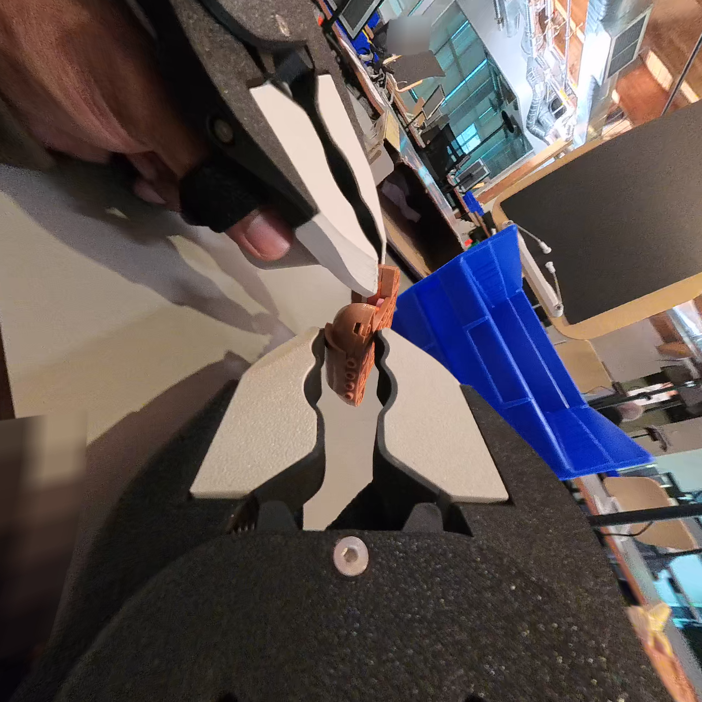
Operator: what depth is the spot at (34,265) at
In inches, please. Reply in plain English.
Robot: Relative to the camera, the spot at (34,265) sits at a depth of 4.6 in.
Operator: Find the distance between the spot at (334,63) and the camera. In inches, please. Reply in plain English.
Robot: The distance from the camera to the spot at (334,63) is 5.5 in.
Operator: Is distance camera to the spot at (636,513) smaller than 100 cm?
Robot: yes
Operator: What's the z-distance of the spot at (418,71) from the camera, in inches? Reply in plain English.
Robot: The estimated depth of the spot at (418,71) from the camera is 95.8 in.
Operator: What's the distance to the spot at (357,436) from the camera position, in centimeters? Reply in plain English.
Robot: The depth of the spot at (357,436) is 21.7 cm.
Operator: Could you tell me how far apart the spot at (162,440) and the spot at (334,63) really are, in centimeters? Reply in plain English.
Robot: A straight line from the spot at (162,440) to the spot at (334,63) would be 19.0 cm long.
